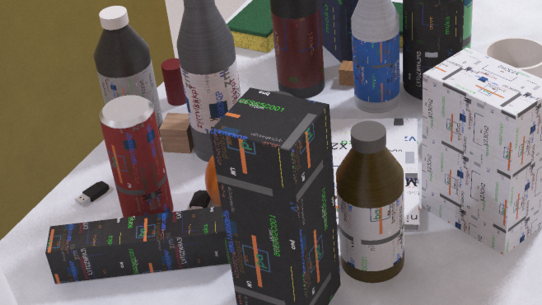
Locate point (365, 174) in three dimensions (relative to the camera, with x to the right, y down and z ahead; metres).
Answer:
(0.080, 0.019, 0.785)

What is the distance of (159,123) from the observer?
1060mm

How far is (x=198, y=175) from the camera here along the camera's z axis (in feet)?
3.287

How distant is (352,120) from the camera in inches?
41.05

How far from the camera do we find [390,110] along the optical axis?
1068mm

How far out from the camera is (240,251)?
2.571 feet

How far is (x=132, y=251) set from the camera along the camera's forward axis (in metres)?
0.867

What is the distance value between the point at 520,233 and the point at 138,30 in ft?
2.964

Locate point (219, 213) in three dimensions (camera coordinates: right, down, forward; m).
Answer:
(-0.049, 0.058, 0.883)

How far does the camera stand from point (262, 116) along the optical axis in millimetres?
724

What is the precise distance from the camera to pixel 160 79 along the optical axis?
168.2 centimetres

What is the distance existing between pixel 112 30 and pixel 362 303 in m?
0.398

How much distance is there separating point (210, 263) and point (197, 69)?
7.99 inches

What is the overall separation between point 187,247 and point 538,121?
1.107 feet
